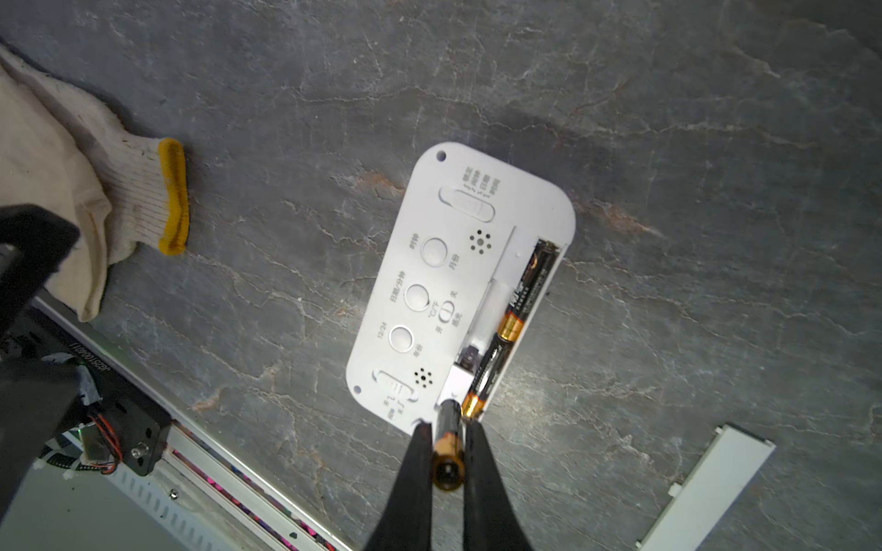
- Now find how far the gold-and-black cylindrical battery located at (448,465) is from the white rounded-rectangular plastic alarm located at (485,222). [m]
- About 0.087 metres
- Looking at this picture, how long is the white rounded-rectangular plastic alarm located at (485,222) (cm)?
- About 13.3 centimetres
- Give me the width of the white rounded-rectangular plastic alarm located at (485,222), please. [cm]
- About 7.3 centimetres
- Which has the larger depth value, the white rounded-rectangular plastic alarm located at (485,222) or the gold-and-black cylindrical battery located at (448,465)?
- The white rounded-rectangular plastic alarm
